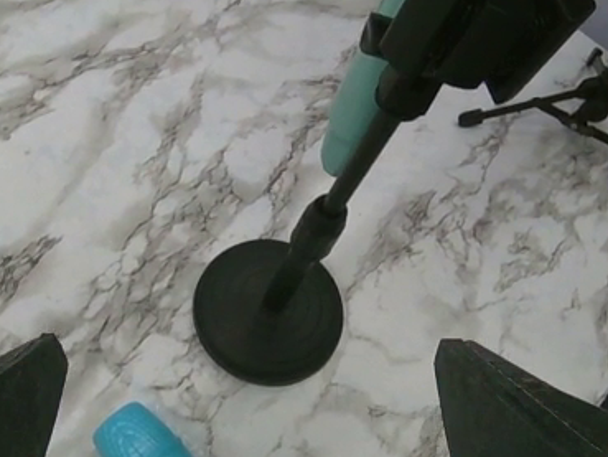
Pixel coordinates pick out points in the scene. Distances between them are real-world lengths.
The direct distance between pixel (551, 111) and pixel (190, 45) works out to 33.3 centimetres.
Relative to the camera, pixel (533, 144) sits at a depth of 61.3 centimetres.
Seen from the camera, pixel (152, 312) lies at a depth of 45.5 centimetres.
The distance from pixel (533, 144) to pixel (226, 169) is 28.9 centimetres.
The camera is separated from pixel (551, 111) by 60.2 centimetres.
